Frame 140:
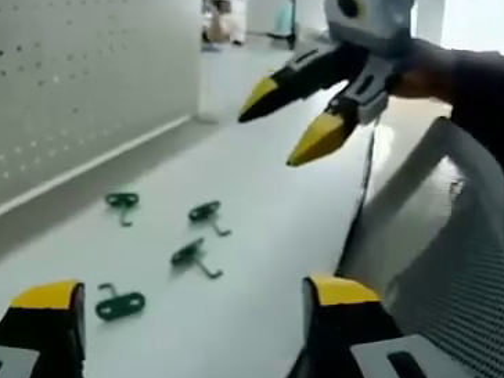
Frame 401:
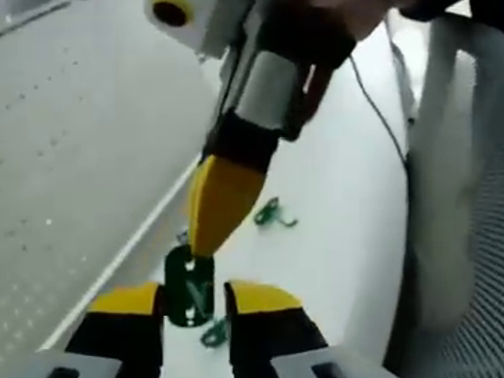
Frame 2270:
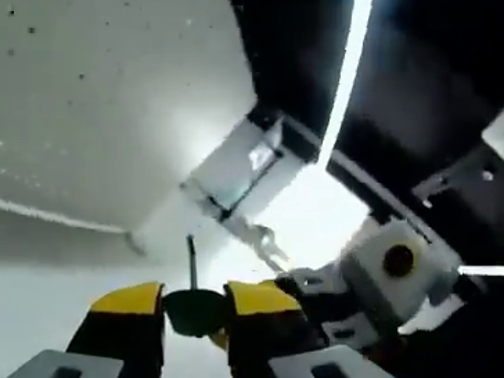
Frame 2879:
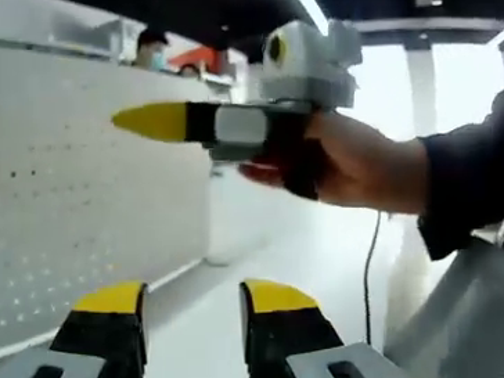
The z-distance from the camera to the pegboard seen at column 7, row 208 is 236 mm.
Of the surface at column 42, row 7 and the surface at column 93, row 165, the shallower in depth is the surface at column 93, row 165.
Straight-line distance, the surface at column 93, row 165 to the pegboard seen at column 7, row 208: 131 mm.
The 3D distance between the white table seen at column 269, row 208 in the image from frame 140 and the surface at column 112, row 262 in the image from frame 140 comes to 204 mm.
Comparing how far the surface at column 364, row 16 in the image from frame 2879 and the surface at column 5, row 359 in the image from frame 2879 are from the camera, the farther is the surface at column 364, row 16 in the image from frame 2879.
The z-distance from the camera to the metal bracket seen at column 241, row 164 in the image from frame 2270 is 5249 mm.
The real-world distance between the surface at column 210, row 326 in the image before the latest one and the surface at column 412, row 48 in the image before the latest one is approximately 2884 mm.
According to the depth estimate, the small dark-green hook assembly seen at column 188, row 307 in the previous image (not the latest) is 108 mm from the camera.
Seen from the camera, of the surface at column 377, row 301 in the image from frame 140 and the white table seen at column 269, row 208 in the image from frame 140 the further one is the white table seen at column 269, row 208 in the image from frame 140.
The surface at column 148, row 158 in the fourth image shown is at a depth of 435 mm.
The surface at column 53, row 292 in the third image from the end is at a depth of 317 mm.
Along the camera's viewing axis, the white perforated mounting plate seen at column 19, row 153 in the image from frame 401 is 282 mm out.
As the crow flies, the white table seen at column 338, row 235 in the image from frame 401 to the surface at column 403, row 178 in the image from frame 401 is 105 mm.
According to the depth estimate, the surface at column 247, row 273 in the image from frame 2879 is 555 mm from the camera.
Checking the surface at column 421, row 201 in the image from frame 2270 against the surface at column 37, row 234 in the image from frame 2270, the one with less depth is the surface at column 37, row 234 in the image from frame 2270.
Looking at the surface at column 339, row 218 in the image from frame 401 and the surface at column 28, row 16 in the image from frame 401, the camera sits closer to the surface at column 339, row 218 in the image from frame 401.
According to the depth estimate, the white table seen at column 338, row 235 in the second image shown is 303 mm from the camera.
